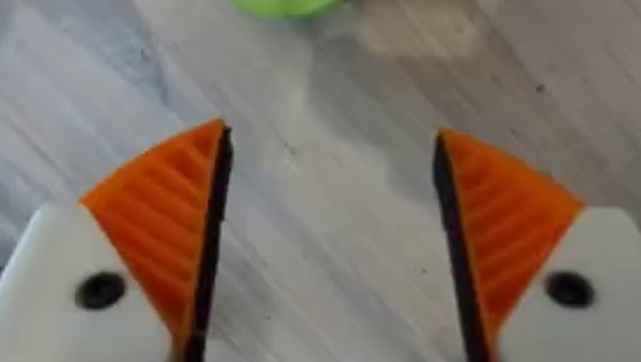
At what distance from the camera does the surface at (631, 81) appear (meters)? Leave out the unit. 0.273
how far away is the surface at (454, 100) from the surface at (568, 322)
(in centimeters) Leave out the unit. 17.4
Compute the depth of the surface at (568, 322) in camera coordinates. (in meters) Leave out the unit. 0.138
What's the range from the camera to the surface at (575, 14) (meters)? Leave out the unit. 0.267
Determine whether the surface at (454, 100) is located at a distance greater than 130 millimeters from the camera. Yes
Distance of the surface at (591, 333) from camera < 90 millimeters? No
